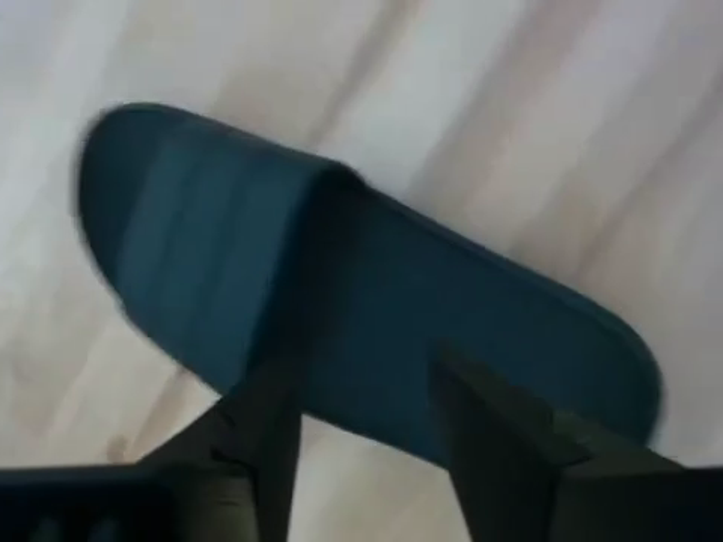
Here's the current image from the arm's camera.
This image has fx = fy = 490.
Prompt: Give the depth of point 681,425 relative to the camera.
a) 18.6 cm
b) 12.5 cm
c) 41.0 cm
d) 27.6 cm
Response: a

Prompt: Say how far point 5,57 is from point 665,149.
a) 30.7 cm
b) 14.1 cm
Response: a

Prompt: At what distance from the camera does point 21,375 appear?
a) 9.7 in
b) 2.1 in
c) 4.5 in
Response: a

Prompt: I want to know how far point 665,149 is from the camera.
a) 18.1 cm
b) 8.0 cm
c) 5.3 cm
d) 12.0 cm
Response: a

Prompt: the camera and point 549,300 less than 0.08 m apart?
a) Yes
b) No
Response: b

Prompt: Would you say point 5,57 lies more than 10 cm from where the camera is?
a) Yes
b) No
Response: a

